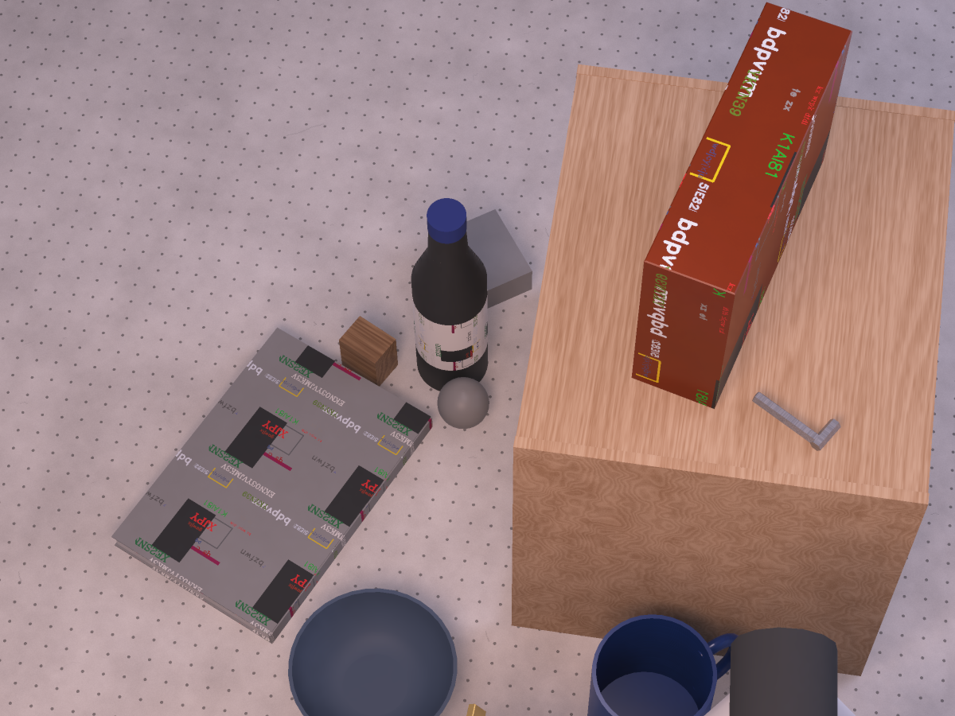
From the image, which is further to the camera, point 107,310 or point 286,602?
point 107,310

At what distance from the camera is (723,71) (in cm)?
203.9

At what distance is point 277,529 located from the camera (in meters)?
1.807

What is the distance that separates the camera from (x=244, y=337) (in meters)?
1.912

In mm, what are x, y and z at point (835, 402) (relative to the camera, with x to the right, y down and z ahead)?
(241, 30, 1520)

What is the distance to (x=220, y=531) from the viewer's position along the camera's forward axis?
1.806 m

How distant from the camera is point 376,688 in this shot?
1.756 metres

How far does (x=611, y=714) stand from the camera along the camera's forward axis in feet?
5.341

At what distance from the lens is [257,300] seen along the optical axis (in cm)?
192.9

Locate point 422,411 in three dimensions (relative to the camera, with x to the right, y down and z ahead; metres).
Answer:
(-0.045, 0.044, 1.856)

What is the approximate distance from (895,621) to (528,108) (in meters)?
0.570

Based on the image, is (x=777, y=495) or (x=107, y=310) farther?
(x=107, y=310)

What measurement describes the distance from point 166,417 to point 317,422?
12.9cm

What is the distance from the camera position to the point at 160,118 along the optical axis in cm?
202.0

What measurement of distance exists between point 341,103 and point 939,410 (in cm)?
59.4

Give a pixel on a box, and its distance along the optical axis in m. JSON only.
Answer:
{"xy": [738, 204], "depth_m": 1.414}

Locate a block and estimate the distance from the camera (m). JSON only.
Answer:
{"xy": [368, 351], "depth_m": 1.853}

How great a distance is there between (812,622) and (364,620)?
34.9 centimetres

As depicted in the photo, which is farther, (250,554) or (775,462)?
(250,554)
